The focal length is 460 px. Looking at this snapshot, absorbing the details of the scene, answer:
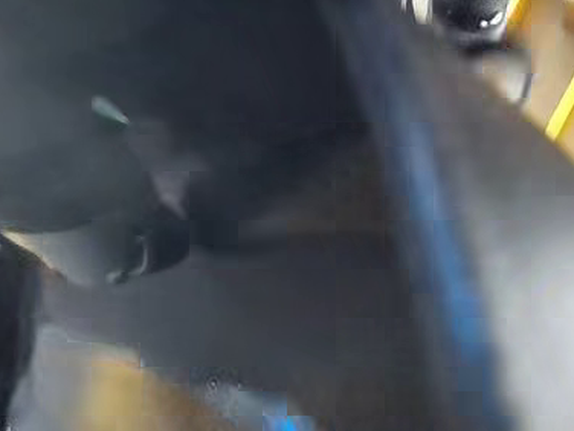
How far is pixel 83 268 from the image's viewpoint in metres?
0.078

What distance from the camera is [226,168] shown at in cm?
7.1

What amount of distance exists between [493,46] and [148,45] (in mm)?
99

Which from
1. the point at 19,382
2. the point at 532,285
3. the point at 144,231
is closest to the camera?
the point at 532,285

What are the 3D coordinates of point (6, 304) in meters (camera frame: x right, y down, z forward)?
(-0.078, 0.025, 0.134)

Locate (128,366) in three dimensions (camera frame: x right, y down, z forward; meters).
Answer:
(-0.030, 0.029, 0.090)

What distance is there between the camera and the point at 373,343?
2.44 inches

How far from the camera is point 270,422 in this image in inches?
2.93

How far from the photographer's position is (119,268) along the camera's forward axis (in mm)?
79

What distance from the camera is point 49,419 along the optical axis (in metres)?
0.107

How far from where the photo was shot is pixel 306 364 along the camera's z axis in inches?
2.67

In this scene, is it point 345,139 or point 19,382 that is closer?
point 345,139

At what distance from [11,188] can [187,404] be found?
4.7 centimetres

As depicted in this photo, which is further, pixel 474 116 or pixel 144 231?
pixel 144 231

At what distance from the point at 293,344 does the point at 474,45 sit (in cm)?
7.6

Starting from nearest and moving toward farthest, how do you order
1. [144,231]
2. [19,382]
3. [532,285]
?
[532,285] → [144,231] → [19,382]

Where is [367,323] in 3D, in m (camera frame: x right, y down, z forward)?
(0.011, 0.015, 0.062)

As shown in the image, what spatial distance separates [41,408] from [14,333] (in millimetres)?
30

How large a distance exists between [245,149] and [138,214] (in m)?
0.022

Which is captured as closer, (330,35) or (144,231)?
(330,35)

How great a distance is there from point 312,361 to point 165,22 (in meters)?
0.050

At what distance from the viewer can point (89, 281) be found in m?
0.082

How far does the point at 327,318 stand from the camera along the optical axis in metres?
0.065
